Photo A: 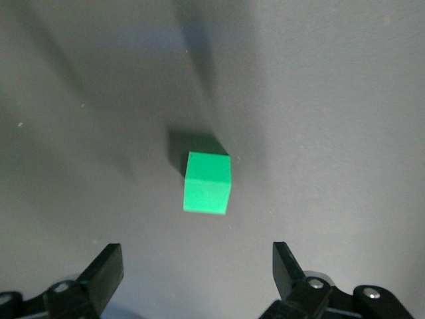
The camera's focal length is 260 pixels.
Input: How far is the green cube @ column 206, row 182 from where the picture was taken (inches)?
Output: Relative to the camera, the green cube @ column 206, row 182 sits at a depth of 7.5 inches.
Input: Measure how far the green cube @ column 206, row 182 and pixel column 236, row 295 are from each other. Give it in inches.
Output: The green cube @ column 206, row 182 and pixel column 236, row 295 are 10.4 inches apart.
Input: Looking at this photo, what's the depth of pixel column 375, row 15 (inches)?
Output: Seen from the camera, pixel column 375, row 15 lies at a depth of 6.0 inches.
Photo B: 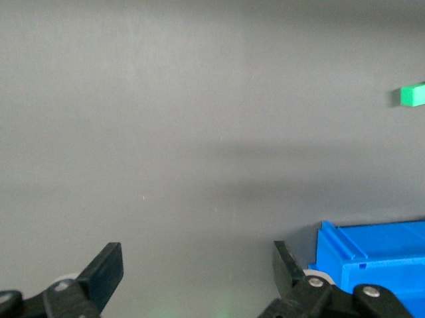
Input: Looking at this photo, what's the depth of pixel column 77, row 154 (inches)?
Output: The depth at pixel column 77, row 154 is 20.9 inches.
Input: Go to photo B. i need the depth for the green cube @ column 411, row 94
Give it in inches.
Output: Measured from the camera, the green cube @ column 411, row 94 is 19.5 inches away.
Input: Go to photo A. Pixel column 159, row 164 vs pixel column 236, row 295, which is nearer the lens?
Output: For pixel column 159, row 164 versus pixel column 236, row 295, closer to the camera is pixel column 159, row 164.
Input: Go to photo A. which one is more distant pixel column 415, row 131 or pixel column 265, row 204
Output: Of pixel column 415, row 131 and pixel column 265, row 204, the one sitting further away is pixel column 265, row 204.
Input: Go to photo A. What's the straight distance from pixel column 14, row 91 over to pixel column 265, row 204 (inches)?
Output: Taking depth into account, pixel column 14, row 91 and pixel column 265, row 204 are 8.9 inches apart.
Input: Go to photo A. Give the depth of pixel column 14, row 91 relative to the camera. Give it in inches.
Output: Judging by eye, pixel column 14, row 91 is 7.2 inches from the camera.
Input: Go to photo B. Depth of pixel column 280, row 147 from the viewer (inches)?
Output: The camera sees pixel column 280, row 147 at a depth of 21.4 inches.
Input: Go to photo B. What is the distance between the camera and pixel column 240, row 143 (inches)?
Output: Pixel column 240, row 143 has a depth from the camera of 21.2 inches.
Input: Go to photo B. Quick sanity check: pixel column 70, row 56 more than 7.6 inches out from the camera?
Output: yes
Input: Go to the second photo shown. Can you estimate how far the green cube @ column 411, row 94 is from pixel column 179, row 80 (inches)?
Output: From pixel column 179, row 80 to the green cube @ column 411, row 94 it is 17.8 inches.
